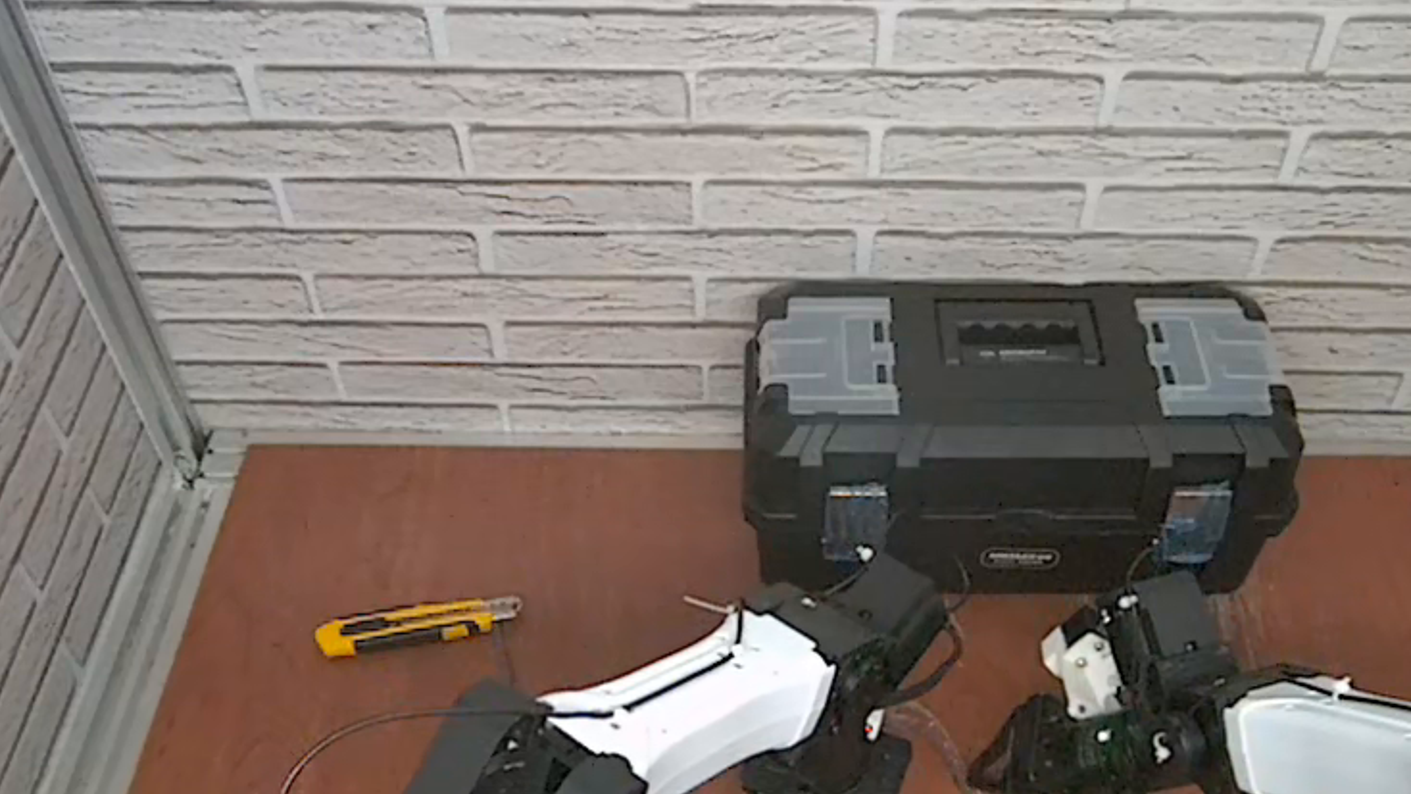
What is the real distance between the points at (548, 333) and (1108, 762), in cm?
60.1
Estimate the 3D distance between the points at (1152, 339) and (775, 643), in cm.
49.2
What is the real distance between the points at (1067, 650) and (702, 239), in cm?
43.8
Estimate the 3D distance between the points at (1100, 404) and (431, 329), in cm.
55.5
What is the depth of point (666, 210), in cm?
109.3
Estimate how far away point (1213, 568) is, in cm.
107.8
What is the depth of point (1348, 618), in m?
1.12
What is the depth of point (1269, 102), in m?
1.02
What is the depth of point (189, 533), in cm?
119.3
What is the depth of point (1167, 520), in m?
1.03
